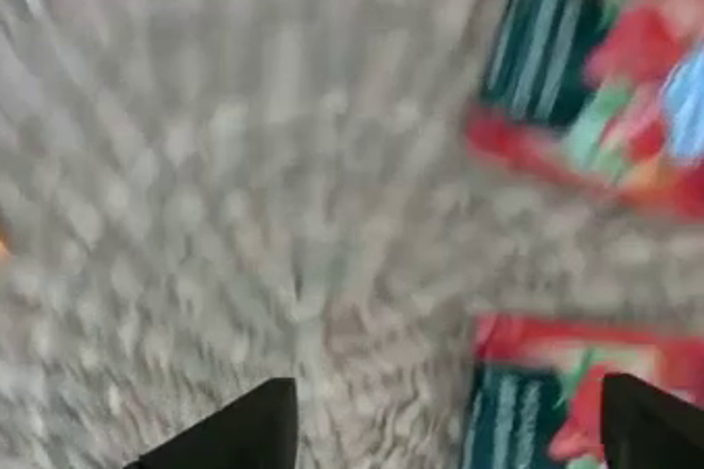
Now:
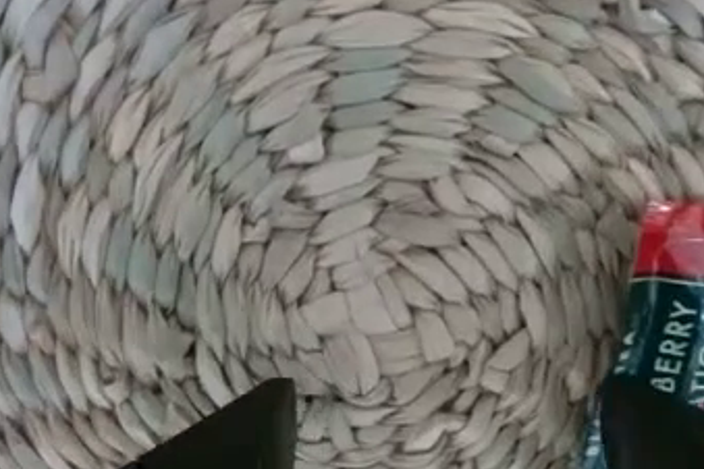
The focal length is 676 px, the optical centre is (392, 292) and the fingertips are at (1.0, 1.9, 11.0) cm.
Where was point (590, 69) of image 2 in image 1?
[447, 245]
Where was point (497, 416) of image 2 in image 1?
[406, 454]
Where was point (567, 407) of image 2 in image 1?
[450, 448]
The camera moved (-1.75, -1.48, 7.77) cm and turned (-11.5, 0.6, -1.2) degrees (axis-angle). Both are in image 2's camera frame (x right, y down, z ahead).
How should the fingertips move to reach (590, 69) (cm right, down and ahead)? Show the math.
In image 1: (447, 245)
Lens distortion: small
Without the rotation = (447, 245) rotated by (11.5, -0.6, 1.2) degrees = (444, 106)
Disparity in x = 444 − 590 = -146 px
Pixels from centre = 444 − 392 = 52 px
Depth = (focal length × move right − pixels from centre × move ahead) / disparity = (676 × (-1.75) − 52 × 7.77) / (-146) = (-1183 − 404.04) / (-146) = -1587.04 / (-146) = 10.9 cm
Right of the camera = (x − centre x) × depth / focal length = (590 − 392) × 10.9 / 676 = 3.2 cm
Down from the camera = (y − centre y) × depth / focal length = (69 − 292) × 10.9 / 676 = -3.6 cm
From the fingertips = (right, down, depth) − fingertips = (3.2, -3.6, 10.9) − (1.0, 1.9, 11.0) = (2.2, -5.5, -0.1) cm
Would the fingertips close on that exact spot? no
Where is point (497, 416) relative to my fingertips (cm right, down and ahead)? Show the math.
In image 1: (406, 454)
Lens distortion: small
Without the rotation = (406, 454) rotated by (11.5, -0.6, 1.2) degrees = (397, 315)
Disparity in y = 315 − 416 = -101 px
Pixels from centre = 315 − 292 = 23 px
Depth = (focal length × move down − pixels from centre × move ahead) / disparity = (676 × (-1.48) − 23 × 7.77) / (-101) = (-1000.48 − 178.71) / (-101) = -1179.19 / (-101) = 11.7 cm
Right of the camera = (x − centre x) × depth / focal length = (497 − 392) × 11.7 / 676 = 1.8 cm
Down from the camera = (y − centre y) × depth / focal length = (416 − 292) × 11.7 / 676 = 2.1 cm
From the fingertips = (right, down, depth) − fingertips = (1.8, 2.1, 11.7) − (1.0, 1.9, 11.0) = (0.8, 0.2, 0.7) cm
Would the fingertips close on that exact spot? maybe
